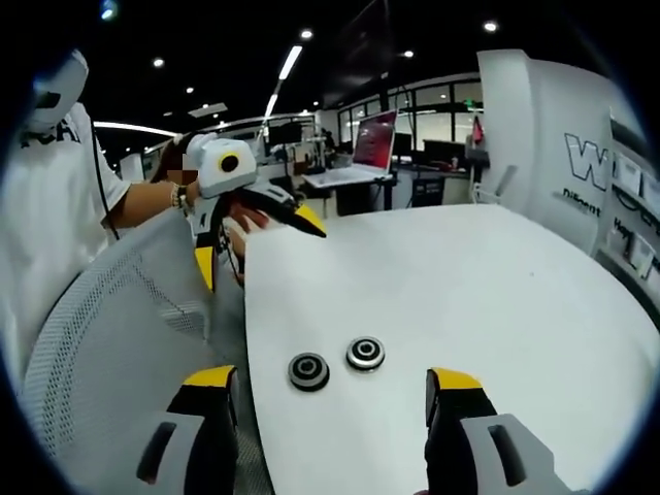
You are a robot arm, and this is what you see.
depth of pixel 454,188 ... 174 cm
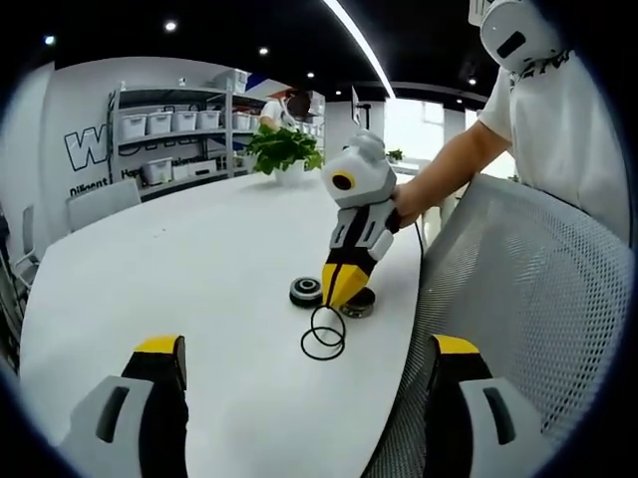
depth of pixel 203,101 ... 199 cm
